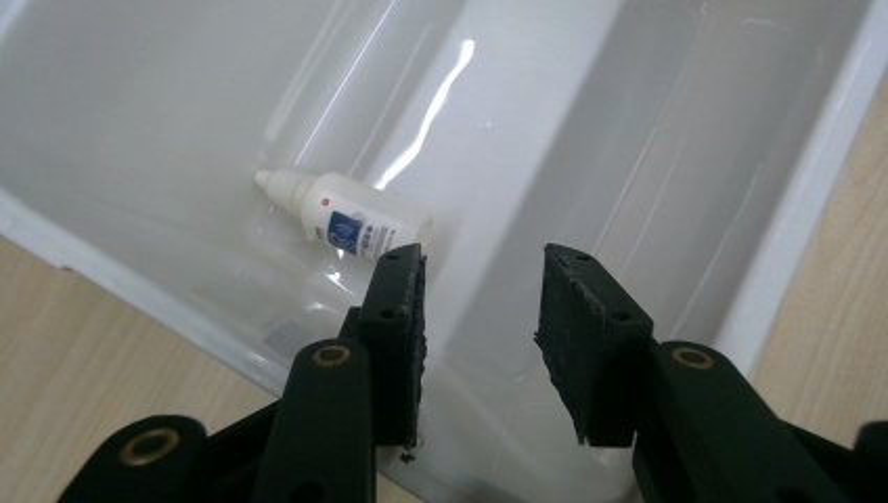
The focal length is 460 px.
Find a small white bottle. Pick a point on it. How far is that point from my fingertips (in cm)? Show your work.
Where the fingertips would meet: pixel (482, 282), depth ≈ 11.4 cm
Small white bottle: pixel (357, 216), depth ≈ 19.5 cm
Forward = object depth - fingertip depth = 19.5 - 11.4 = 8.1 cm
Right of the fingertips ≈ -4.7 cm
Down from the fingertips ≈ -2.2 cm
Total distance = √(forward² + right² + down²) = √(8.1² + (-4.7)² + (-2.2)²) = 9.6 cm
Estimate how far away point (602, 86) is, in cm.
22.3
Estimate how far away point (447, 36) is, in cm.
23.4
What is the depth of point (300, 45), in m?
0.222
